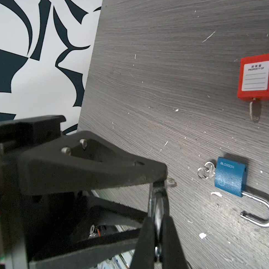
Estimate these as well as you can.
Q1. Please say if the blue padlock near x=230, y=176 is on the left or right of the tool.
A1. right

Q2. sideways + vertical offset from gripper axis to the red padlock near x=259, y=79
Give it in m.
A2. right by 0.115 m and up by 0.033 m

Q3. Give the along-axis distance from the fingertip plane to the blue padlock near x=230, y=176. Give it in m.
A3. 0.109 m

Q4. How much more must the gripper move forward for its fingers to be level with the red padlock near x=259, y=79? Give it in m.
A4. 0.141 m

